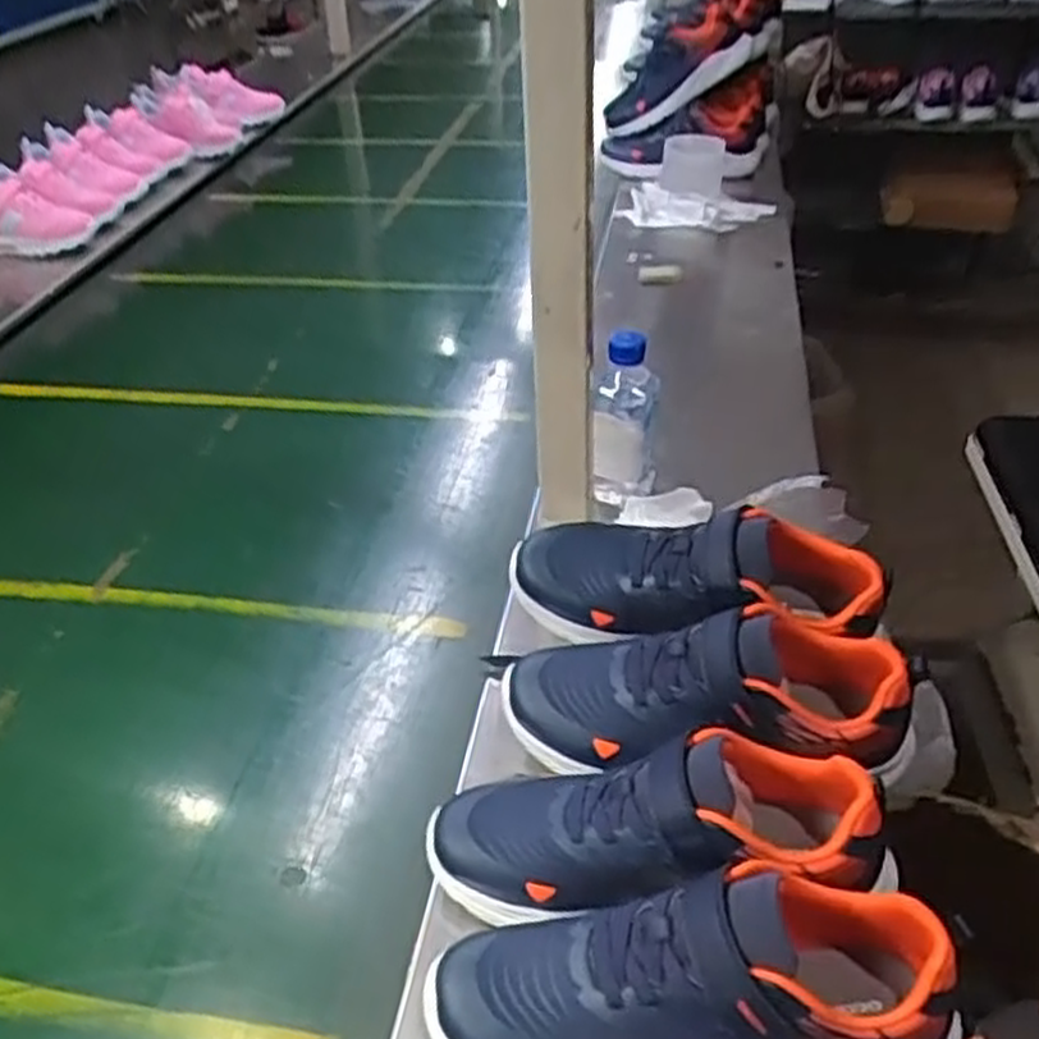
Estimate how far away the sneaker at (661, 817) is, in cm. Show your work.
Edges: (426, 844), (884, 802)
Actual size across the view ≈ 27.0 cm
Apparent size = sqrt((884 - 426)^2 + (844 - 802)^2) = 460 px
Focal length ≈ 980 px
Depth = focal length * actual size / apparent size = 980 * 27.0 / 460 = 57.5 cm
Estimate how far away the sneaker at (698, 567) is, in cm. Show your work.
Edges: (508, 577), (883, 570)
Actual size across the view ≈ 27.0 cm
Apparent size = sqrt((883 - 508)^2 + (577 - 570)^2) = 375 px
Depth = focal length * actual size / apparent size = 980 * 27.0 / 375 = 70.6 cm
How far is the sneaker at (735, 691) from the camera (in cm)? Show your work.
Edges: (503, 691), (912, 691)
Actual size across the view ≈ 26.8 cm
Apparent size = 912 - 503 = 409 px
Depth = focal length * actual size / apparent size = 980 * 26.8 / 409 = 64.2 cm
